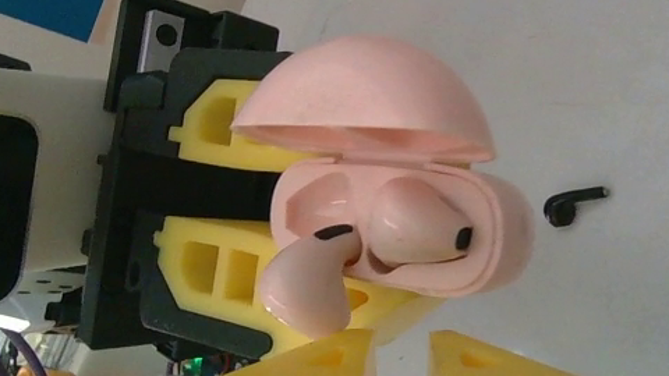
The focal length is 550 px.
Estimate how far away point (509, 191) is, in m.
0.084
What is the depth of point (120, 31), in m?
0.149
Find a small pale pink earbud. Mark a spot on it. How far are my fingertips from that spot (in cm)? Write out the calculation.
Where the fingertips would meet: pixel (402, 355), depth ≈ 9.4 cm
Small pale pink earbud: pixel (414, 227), depth ≈ 7.9 cm
Forward = object depth − fingertip depth = 7.9 − 9.4 = -1.5 cm
Right of the fingertips ≈ 0.2 cm
Down from the fingertips ≈ -2.4 cm
Total distance = √(forward² + right² + down²) = √((-1.5)² + 0.2² + (-2.4)²) = 2.8 cm
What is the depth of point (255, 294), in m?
0.113
